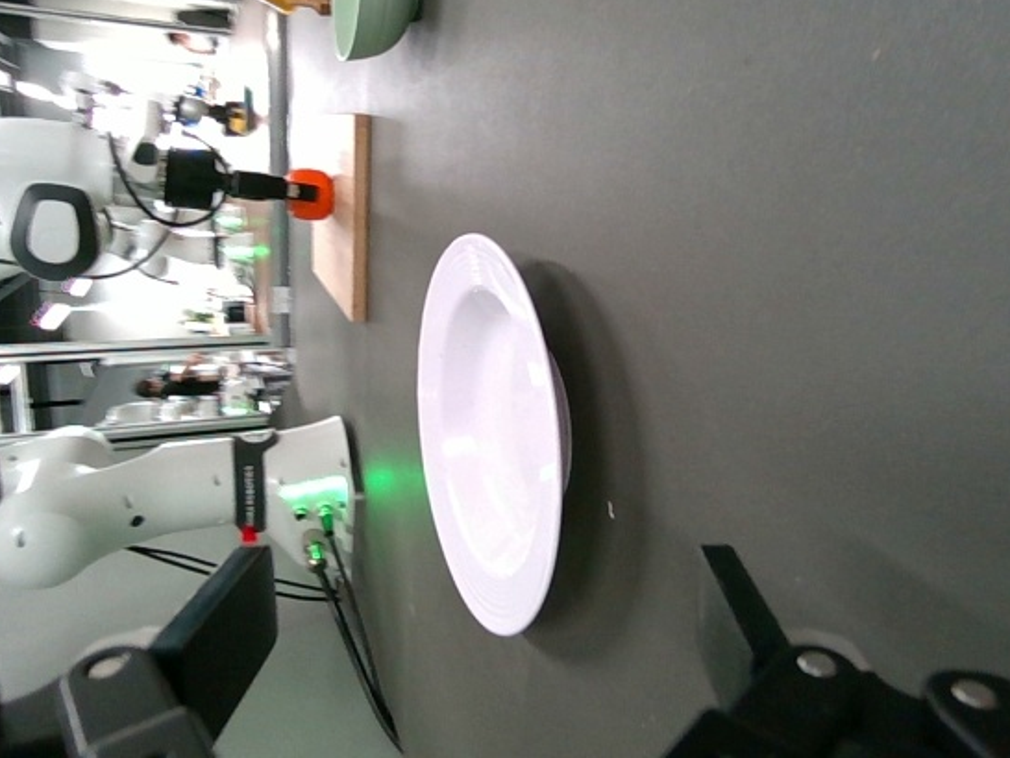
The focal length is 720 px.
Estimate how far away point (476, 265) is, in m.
0.400
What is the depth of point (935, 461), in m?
0.184
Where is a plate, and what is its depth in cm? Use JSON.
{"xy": [492, 426], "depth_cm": 44.3}
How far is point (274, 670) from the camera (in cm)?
85.6
